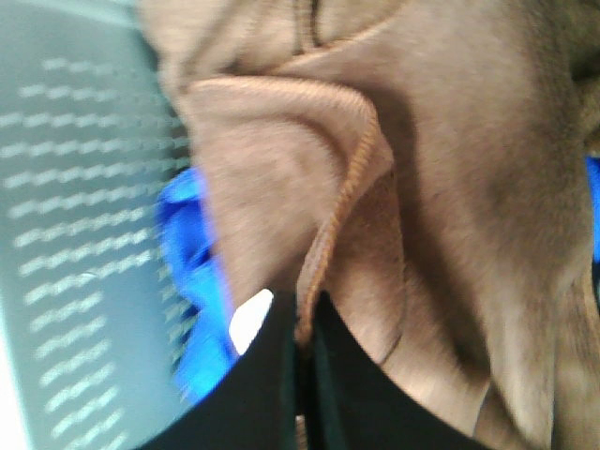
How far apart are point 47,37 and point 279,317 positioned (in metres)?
0.14

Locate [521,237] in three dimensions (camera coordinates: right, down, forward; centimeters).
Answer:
(6.5, 1.0, 13.5)

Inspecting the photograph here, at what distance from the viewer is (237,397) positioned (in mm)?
72

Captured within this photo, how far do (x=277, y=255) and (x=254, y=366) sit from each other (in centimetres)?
8.3

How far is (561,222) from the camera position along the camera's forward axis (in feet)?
0.43

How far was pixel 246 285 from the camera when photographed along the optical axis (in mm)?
167

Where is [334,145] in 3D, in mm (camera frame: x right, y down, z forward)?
(13, -21, 164)

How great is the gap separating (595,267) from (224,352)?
152 mm

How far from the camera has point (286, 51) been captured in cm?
18.2

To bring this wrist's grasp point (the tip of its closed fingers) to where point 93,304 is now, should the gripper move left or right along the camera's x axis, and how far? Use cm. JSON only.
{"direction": "left", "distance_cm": 8.1}

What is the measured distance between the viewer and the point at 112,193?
0.19 meters

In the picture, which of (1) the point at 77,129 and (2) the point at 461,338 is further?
(1) the point at 77,129

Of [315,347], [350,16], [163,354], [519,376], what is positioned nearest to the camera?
[315,347]

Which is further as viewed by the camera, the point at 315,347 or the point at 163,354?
the point at 163,354

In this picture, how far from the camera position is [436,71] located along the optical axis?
0.15m

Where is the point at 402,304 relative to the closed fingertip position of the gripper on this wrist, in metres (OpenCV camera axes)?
(0.033, -0.001, 0.024)

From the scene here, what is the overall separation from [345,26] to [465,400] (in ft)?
0.44

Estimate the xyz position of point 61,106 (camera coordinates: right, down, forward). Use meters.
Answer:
(-0.088, -0.037, 0.174)

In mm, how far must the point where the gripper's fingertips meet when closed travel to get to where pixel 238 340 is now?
52

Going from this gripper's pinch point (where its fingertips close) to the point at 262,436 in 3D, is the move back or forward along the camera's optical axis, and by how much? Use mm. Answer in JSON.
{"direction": "back", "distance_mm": 60}

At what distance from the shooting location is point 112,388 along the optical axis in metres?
0.19

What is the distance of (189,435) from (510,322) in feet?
0.35

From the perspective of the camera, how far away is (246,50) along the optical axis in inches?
7.18

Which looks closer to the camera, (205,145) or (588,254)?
(588,254)

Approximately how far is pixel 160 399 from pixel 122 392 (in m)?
0.02

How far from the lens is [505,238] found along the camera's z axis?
5.42 inches

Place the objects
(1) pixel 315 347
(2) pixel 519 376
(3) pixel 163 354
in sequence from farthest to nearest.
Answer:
1. (3) pixel 163 354
2. (2) pixel 519 376
3. (1) pixel 315 347
